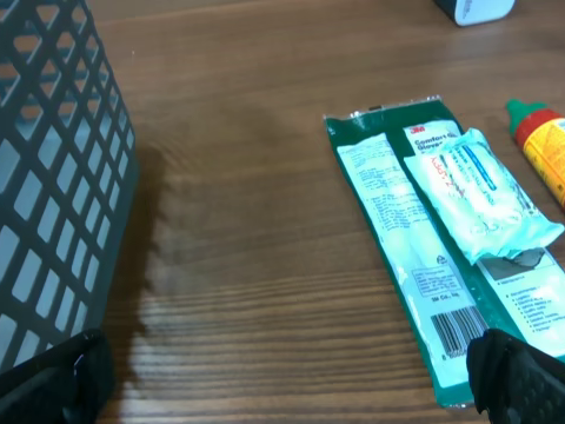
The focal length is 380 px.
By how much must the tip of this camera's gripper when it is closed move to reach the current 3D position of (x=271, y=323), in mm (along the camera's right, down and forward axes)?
(-11, 53, 205)

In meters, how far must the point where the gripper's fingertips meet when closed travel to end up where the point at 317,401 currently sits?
0.196

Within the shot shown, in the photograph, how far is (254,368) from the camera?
28.2cm

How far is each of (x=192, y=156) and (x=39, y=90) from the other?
0.205 meters

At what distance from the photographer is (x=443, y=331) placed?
26.6 cm

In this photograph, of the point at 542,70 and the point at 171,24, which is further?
the point at 171,24

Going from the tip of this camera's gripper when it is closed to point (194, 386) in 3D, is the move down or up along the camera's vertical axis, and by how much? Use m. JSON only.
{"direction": "down", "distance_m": 0.093}

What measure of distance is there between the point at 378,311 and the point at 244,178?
0.187 metres

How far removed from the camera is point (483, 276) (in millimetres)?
288

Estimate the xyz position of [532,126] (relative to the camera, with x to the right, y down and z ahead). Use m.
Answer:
(0.237, -0.081, 0.351)

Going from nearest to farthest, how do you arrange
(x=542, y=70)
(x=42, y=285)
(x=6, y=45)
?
(x=6, y=45) < (x=42, y=285) < (x=542, y=70)

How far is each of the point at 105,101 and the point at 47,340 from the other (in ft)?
0.608

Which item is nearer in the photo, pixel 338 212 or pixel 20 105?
pixel 20 105

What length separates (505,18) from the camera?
52.5 centimetres

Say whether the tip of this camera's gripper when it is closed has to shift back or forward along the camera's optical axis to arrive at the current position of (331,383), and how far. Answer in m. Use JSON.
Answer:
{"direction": "forward", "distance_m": 0.174}

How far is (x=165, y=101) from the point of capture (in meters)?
0.484

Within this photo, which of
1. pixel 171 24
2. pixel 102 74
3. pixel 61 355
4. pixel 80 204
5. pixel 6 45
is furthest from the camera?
pixel 171 24

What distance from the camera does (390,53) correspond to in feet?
1.640

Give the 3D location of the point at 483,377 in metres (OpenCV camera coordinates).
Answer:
(0.050, 0.041, 0.092)

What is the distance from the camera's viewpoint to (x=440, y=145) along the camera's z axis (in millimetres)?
370

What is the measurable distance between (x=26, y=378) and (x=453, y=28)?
0.606 meters

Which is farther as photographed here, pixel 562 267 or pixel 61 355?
pixel 562 267

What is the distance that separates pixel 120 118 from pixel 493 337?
337mm

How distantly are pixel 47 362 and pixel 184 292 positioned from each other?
0.833 feet

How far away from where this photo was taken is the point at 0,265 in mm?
187

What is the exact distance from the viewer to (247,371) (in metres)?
0.280

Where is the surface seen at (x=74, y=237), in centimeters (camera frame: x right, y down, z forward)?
(-13.7, 1.7, 25.5)
